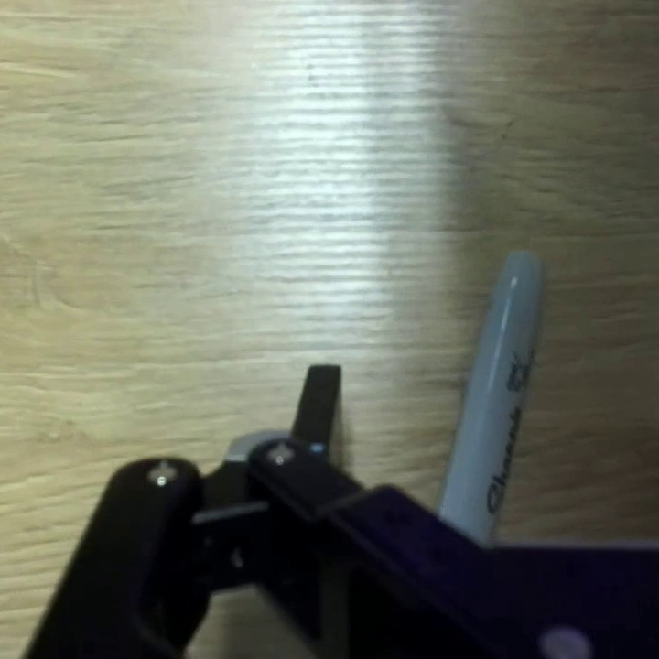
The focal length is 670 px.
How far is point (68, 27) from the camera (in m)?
0.202
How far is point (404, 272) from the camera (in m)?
0.193
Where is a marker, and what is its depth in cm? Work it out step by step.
Location: (480, 456)
Opposite edges: (466, 389), (524, 403)
Size in the image = √((524 − 466)² + (403 − 389)²) = 60 px
Real size ≈ 1.6 cm
Depth = focal length × real size / size in the image = 670 × 1.6 / 60 = 17.9 cm
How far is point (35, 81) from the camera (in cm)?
19.8
